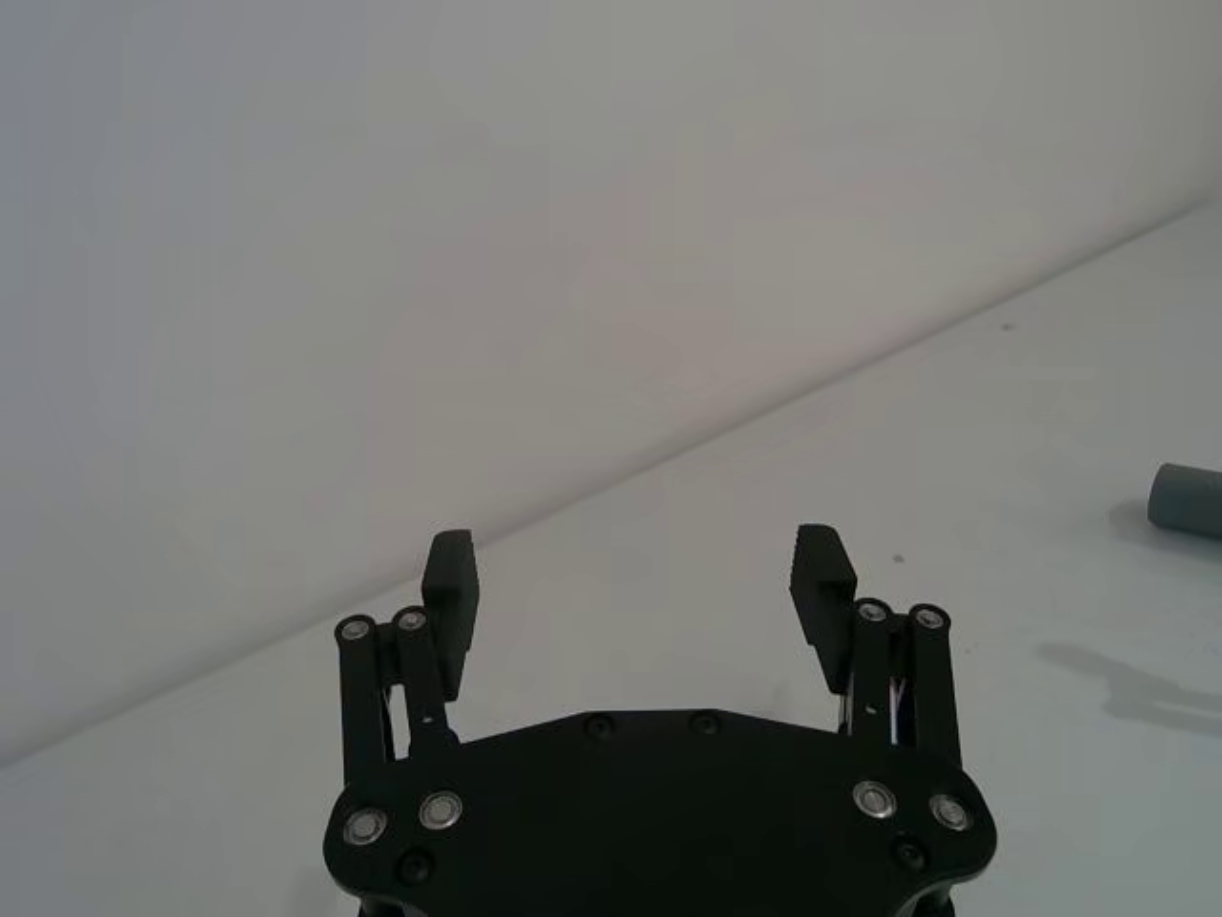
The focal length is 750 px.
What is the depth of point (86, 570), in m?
0.38
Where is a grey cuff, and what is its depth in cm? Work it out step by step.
Location: (1186, 501)
Opposite edges: (1182, 531), (1193, 467)
Apparent size = √((1193 - 1182)² + (531 - 467)²) = 65 px
Real size ≈ 3.0 cm
Depth = focal length × real size / apparent size = 750 × 3.0 / 65 = 34.6 cm
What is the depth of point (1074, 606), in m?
0.33
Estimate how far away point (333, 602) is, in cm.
45.3
